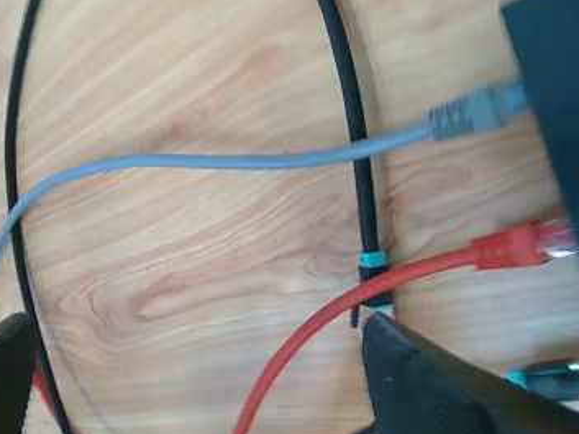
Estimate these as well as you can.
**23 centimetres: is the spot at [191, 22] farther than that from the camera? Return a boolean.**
True

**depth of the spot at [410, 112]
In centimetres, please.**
Close to 24.1 centimetres.

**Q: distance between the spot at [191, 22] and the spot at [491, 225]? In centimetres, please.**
Roughly 16.7 centimetres.

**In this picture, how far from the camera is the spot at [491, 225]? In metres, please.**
Somewhere near 0.229 metres.

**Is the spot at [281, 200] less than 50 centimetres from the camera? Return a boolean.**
True

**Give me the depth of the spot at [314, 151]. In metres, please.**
That's 0.260 metres.

